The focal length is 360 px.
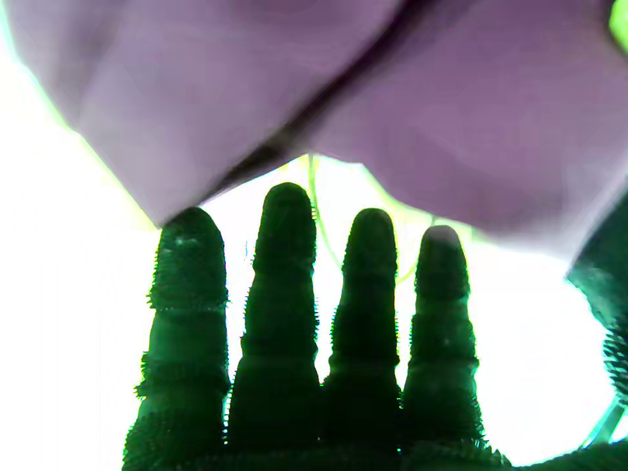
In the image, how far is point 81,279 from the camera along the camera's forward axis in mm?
358

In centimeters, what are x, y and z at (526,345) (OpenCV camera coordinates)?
(40.2, 20.8, 64.0)

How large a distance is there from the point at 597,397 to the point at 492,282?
486 mm

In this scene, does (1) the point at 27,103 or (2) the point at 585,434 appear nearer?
(1) the point at 27,103

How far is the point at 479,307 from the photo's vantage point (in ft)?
1.92

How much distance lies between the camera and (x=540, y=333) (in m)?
0.64

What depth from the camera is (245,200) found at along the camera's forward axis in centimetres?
39.0

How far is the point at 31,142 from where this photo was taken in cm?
30.3

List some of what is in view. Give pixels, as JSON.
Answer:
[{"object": "purple shorts", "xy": [456, 131]}]

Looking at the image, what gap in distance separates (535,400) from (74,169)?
863mm

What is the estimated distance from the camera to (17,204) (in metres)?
0.31

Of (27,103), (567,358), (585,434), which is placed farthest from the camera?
(585,434)

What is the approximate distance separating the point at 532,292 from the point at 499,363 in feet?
0.48

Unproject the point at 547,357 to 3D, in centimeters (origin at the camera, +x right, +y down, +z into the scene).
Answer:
(46.2, 24.2, 66.5)

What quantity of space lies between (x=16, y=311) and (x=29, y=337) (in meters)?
0.03

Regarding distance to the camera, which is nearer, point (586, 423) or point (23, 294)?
point (23, 294)

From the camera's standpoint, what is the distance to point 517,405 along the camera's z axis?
2.267 feet

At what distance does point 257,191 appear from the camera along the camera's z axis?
0.39 meters
